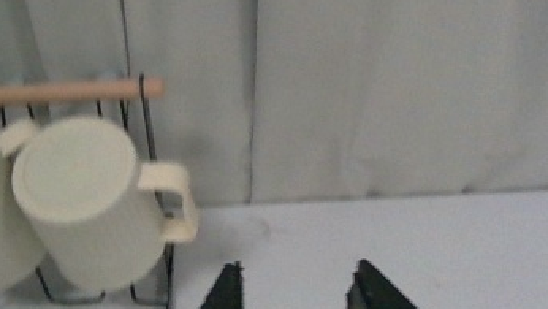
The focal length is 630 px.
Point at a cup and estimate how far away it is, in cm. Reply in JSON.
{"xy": [83, 187], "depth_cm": 36.1}
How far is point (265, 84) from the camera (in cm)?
48.6
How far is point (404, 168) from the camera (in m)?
0.558
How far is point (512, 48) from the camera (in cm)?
47.7
